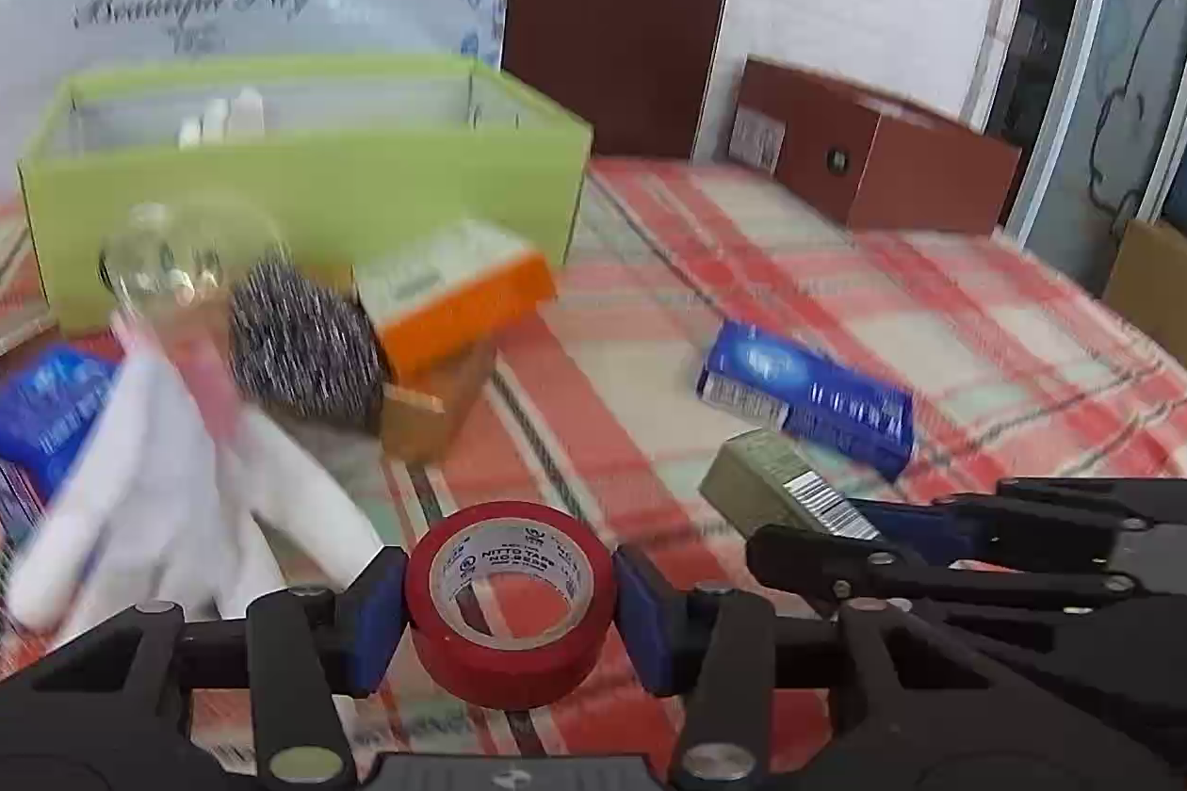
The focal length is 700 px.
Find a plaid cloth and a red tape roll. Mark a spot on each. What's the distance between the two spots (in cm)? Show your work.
Plaid cloth: at (1026, 379), depth ≈ 39.5 cm
Red tape roll: at (497, 536), depth ≈ 14.5 cm
Gap in the image plane ≈ 36.6 cm
Depth gap = 39.5 − 14.5 = 25.0 cm
Total distance = √(gap in the image plane² + depth gap²) = √(36.6² + 25.0²) = 44.3 cm
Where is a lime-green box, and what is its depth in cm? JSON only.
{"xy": [377, 150], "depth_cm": 29.3}
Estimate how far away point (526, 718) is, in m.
0.176
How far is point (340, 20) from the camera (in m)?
0.441
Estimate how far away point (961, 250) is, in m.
0.573
